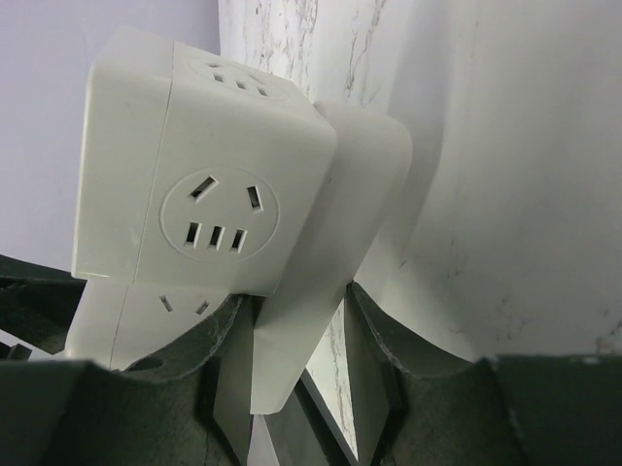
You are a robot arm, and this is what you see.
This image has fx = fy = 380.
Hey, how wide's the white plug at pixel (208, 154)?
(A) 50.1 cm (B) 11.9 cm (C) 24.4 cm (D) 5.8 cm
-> (D) 5.8 cm
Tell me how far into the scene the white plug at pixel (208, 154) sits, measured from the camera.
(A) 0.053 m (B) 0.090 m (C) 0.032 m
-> (B) 0.090 m
